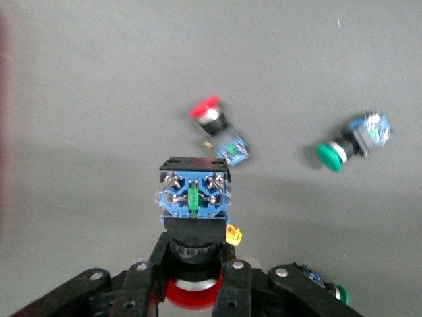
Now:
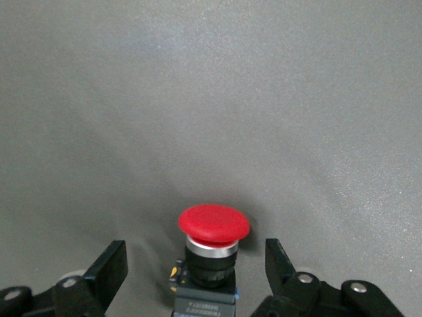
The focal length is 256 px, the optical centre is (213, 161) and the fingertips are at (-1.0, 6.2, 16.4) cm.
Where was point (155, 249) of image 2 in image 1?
[196, 144]
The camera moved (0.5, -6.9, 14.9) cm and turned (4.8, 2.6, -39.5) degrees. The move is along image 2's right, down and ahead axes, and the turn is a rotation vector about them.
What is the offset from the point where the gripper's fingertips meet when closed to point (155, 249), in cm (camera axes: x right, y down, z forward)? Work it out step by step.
In image 1: (196, 144)
Lens distortion: small
With the camera's turn undone = (196, 144) rotated by (-4.8, -2.6, 39.5) degrees = (193, 153)
Shift in y = 153 - 249 = -96 px
Pixels from centre = 153 - 161 = -8 px
Depth = (focal length * move down - pixels from centre * move ahead) / shift = (256 * (-6.9) - (-8) * 14.9) / (-96) = (-1766.4 - (-119.2)) / (-96) = -1647.2 / (-96) = 17.2 cm
Right of the camera = (x - centre x) * depth / focal length = (155 - 213) * 17.2 / 256 = -3.9 cm
Down from the camera = (y - centre y) * depth / focal length = (249 - 161) * 17.2 / 256 = 5.9 cm
Offset = (right, down, depth) - fingertips = (-3.9, 5.9, 17.2) - (-1.0, 6.2, 16.4) = (-2.9, -0.3, 0.8) cm
Between the fingers? maybe
